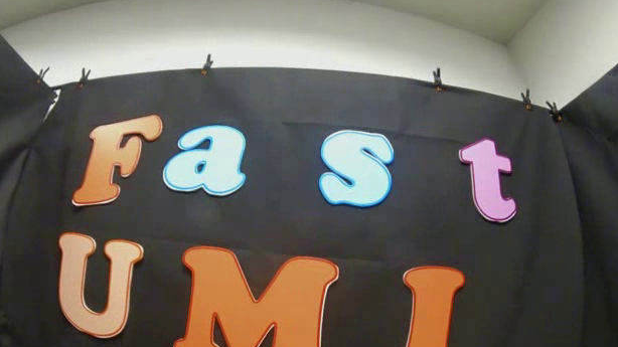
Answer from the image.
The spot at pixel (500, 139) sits 88.9 cm from the camera.
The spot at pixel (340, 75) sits 102.8 cm from the camera.
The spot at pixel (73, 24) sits 182.8 cm from the camera.
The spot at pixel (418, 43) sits 196.9 cm from the camera.
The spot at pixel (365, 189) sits 77.7 cm from the camera.
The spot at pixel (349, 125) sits 88.8 cm from the camera.
